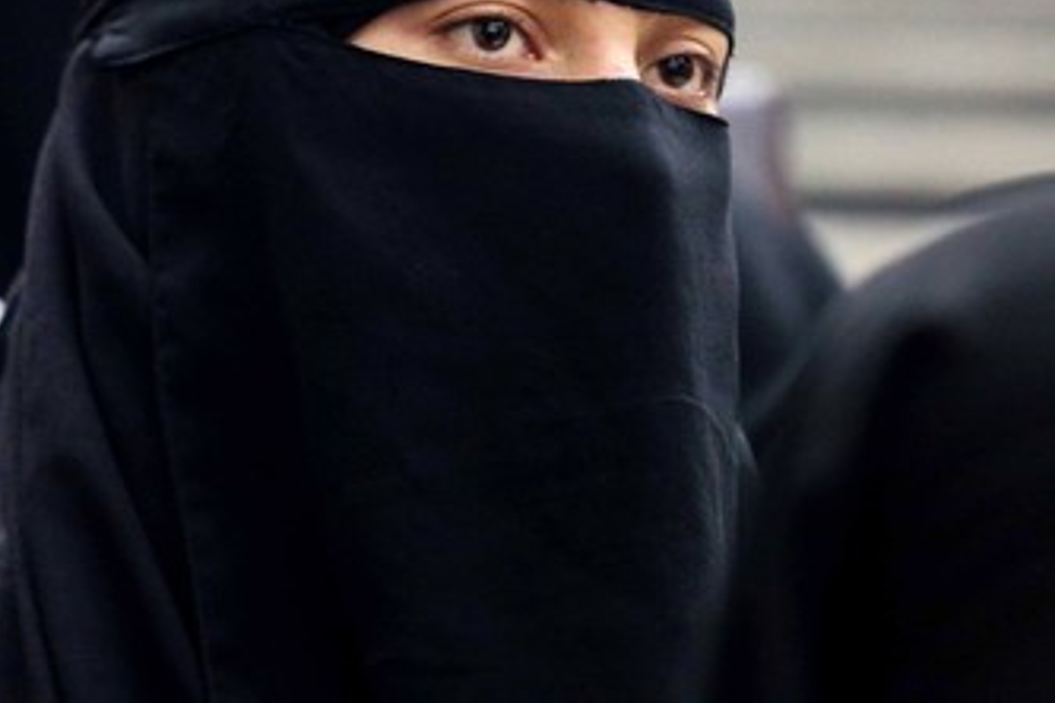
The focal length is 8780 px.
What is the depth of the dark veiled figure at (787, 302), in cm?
799.6
